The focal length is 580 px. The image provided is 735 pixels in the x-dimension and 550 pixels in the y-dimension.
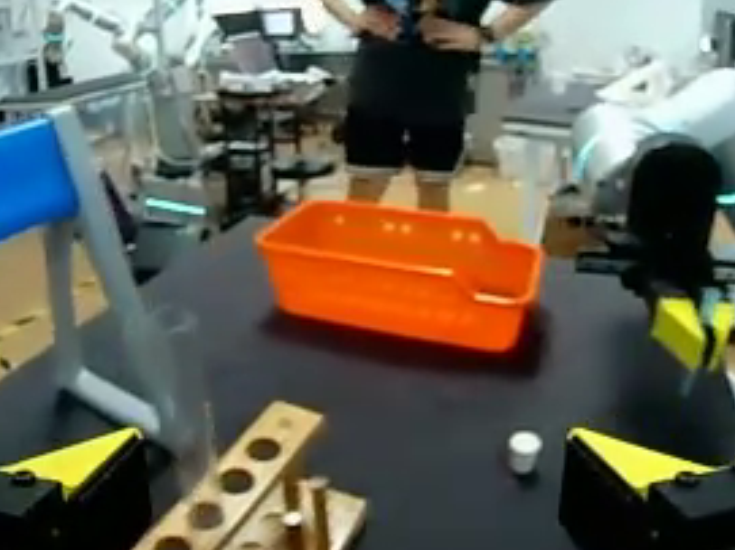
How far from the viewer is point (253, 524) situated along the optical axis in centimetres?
35.7

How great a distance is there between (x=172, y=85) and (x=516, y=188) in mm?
2118

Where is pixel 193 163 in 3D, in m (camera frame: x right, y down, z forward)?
(-0.895, -0.566, 2.844)

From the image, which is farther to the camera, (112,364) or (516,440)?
(112,364)

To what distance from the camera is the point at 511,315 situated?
53.9 centimetres

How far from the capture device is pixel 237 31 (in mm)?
5496

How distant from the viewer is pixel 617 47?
4.505 meters

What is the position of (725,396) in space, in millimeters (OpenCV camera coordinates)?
(348, 125, 477)

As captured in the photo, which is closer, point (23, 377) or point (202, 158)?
point (23, 377)

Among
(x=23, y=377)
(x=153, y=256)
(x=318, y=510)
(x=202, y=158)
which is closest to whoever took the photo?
(x=318, y=510)

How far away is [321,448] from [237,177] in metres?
2.501

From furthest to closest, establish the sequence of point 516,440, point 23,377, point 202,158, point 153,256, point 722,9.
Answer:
point 722,9 > point 202,158 > point 153,256 > point 23,377 > point 516,440

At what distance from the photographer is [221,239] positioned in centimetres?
83.6

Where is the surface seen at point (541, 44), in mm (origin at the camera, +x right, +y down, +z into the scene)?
(1390, -1801, 4161)

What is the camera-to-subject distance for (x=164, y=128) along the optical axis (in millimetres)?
2858

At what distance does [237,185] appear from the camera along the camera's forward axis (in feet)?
9.299

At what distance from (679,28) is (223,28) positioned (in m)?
4.510

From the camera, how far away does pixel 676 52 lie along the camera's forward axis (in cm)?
436.1

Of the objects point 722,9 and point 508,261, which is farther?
point 722,9

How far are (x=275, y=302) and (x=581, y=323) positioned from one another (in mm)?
351

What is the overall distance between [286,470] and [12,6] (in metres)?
5.202

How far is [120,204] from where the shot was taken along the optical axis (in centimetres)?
181.6

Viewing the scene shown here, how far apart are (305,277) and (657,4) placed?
5066mm
